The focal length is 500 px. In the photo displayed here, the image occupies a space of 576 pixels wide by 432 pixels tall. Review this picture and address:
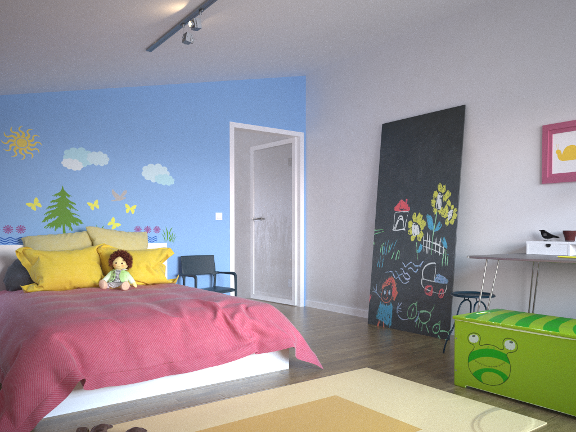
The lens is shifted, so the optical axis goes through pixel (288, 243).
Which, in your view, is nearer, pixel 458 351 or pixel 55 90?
pixel 458 351

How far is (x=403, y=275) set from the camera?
4.67m

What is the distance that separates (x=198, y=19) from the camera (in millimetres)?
2930

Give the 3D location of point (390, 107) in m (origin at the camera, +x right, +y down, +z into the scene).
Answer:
(1.03, -1.36, 5.00)

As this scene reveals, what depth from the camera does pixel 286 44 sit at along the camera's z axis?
14.0 feet

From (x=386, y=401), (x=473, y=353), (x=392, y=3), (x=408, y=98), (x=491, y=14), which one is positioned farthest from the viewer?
(x=408, y=98)

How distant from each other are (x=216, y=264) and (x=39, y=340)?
2.97 metres

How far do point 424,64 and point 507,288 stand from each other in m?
2.18

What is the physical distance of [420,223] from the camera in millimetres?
4557

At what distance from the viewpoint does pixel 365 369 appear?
10.9 feet

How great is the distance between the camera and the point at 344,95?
5.54 m

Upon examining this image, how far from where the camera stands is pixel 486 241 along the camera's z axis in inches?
164

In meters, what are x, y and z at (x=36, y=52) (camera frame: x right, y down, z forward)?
(-1.63, -1.24, 3.22)

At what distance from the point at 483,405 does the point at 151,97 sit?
13.3ft

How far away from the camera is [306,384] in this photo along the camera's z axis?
2979 millimetres

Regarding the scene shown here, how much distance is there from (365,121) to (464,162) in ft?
4.33

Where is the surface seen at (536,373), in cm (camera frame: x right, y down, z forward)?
(129, 67, 258)

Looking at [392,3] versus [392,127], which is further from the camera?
[392,127]

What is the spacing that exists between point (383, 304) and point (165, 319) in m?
2.55

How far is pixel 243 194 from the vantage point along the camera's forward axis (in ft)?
24.0

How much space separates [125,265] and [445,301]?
269 centimetres

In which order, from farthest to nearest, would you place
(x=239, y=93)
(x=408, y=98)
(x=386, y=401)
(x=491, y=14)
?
(x=239, y=93), (x=408, y=98), (x=491, y=14), (x=386, y=401)

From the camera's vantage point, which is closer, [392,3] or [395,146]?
[392,3]
